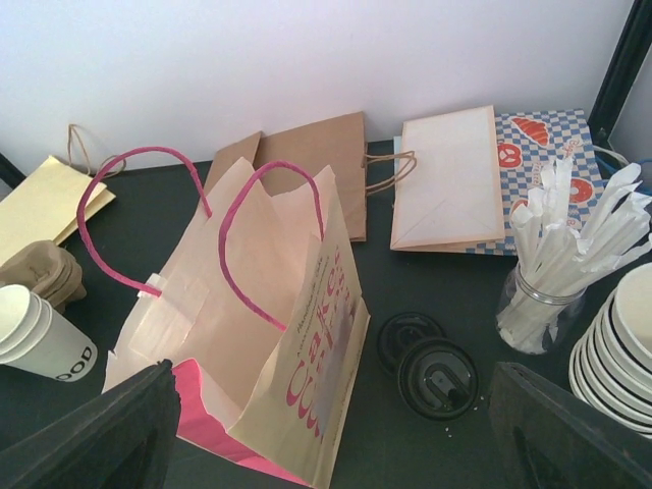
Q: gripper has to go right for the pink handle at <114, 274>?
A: no
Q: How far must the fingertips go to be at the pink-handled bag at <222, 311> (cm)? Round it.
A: 26
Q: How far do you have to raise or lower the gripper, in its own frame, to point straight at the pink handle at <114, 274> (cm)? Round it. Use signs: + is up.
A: -6
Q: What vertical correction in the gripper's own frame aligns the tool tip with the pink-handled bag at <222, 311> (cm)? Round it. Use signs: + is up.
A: -13
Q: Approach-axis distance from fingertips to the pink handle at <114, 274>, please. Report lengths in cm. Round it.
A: 15
